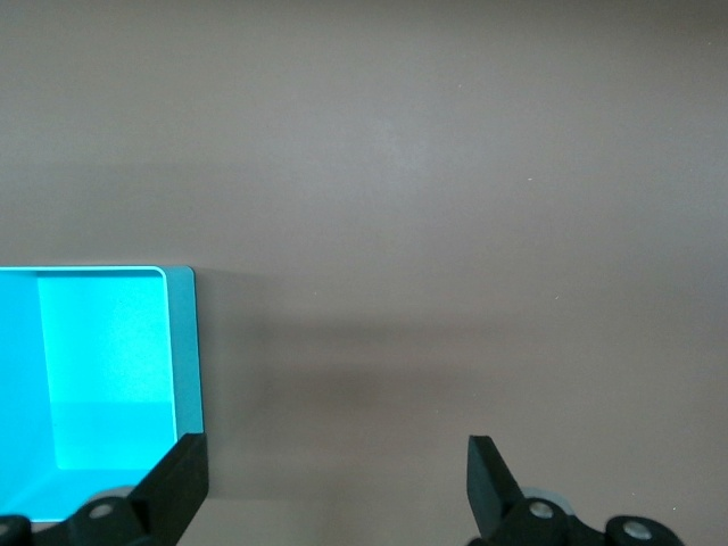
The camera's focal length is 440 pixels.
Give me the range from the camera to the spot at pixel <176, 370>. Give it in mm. ~543 millimeters
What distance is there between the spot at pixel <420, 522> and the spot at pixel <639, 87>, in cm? ~68.0 centimeters
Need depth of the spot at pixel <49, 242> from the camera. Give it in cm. ~61.3 centimeters
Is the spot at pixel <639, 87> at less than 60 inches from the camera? yep
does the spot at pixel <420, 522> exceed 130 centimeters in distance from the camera nope
